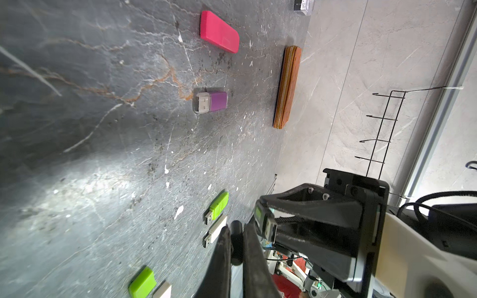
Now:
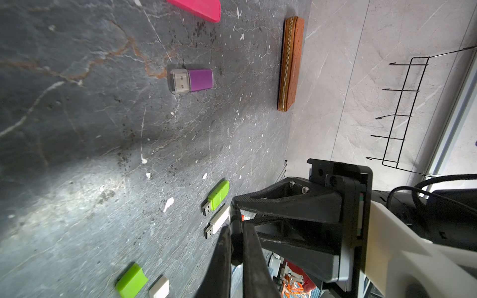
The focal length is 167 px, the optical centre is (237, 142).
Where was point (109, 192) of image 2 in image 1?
[137, 198]
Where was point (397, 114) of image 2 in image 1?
[378, 139]
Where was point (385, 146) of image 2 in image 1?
[367, 167]
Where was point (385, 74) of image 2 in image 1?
[368, 102]
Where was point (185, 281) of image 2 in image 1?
[182, 288]
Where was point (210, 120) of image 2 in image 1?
[219, 136]
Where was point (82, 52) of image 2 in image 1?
[137, 80]
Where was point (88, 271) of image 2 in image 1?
[111, 270]
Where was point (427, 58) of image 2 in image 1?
[404, 92]
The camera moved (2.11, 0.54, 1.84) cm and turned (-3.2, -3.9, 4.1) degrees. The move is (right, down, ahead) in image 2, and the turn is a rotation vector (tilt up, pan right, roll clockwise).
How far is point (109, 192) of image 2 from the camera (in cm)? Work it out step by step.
Same point in image 1: (137, 198)
Lens distortion: small
Without the rotation = (137, 198) rotated by (3.2, 3.9, -4.1) degrees = (157, 192)
Disparity in x = 157 - 109 = 48 px
Pixels from centre = 157 - 237 = -80 px
Depth = (focal length * move right - pixels from centre * move ahead) / disparity = (167 * 2.11 - (-80) * 1.84) / 48 = (352.37 - (-147.2)) / 48 = 499.57 / 48 = 10.4 cm
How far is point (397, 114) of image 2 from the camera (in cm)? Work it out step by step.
Same point in image 1: (378, 139)
Lens distortion: small
Without the rotation = (378, 139) rotated by (3.2, 3.9, -4.1) degrees = (398, 118)
Disparity in y = 118 - 114 = 4 px, too small to triangulate
Depth: about 57.3 cm
